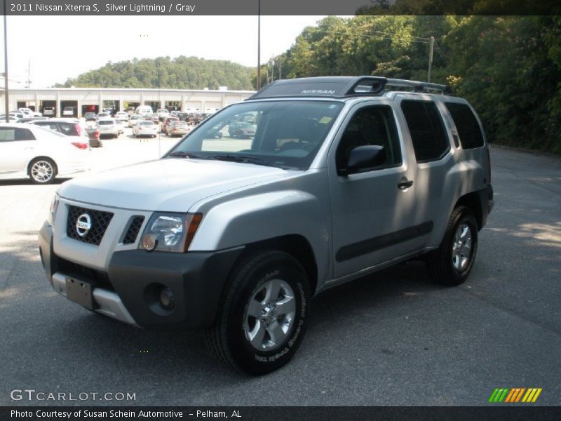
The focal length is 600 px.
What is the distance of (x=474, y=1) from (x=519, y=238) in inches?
1279

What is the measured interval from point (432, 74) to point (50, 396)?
51.4 m

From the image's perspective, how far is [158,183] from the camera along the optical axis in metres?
4.04

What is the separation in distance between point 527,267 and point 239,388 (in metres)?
4.55

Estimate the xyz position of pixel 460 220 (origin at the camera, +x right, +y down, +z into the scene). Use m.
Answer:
(1.86, 0.10, 6.21)

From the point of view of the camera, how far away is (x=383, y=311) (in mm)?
5449

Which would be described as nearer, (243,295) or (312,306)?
(243,295)

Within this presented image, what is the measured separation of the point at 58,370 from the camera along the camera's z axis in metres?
4.06

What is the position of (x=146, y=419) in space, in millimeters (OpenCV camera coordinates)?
(-773, 1208, 3480)

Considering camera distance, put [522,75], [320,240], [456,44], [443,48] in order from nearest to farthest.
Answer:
[320,240] → [522,75] → [456,44] → [443,48]

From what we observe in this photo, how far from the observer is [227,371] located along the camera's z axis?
411 cm

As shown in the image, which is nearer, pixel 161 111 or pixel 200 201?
pixel 200 201

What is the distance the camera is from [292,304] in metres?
4.18

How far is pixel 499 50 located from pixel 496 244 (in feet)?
86.1

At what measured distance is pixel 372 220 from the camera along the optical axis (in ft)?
16.2

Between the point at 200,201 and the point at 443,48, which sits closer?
the point at 200,201

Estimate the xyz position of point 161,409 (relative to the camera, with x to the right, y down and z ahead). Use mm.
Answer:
(-709, 1185, 3584)

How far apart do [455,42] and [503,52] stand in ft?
31.4

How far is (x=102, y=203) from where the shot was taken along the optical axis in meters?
3.92

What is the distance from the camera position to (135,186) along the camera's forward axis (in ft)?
13.1

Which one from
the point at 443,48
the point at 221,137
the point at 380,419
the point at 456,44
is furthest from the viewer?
the point at 443,48

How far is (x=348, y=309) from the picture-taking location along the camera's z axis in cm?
549

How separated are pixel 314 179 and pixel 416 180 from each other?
4.77 feet
